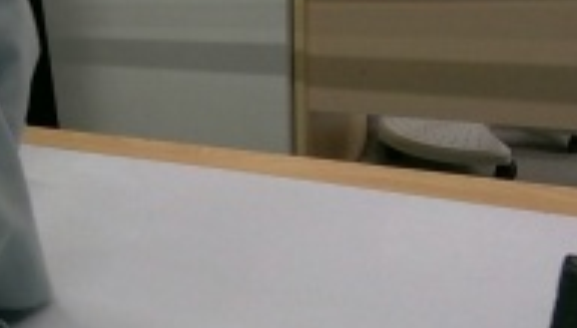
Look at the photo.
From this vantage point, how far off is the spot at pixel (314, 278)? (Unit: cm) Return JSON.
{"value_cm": 38.5}
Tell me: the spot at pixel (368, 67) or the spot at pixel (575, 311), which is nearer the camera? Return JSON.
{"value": "spot at pixel (575, 311)"}
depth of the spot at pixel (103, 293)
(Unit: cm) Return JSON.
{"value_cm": 37.0}
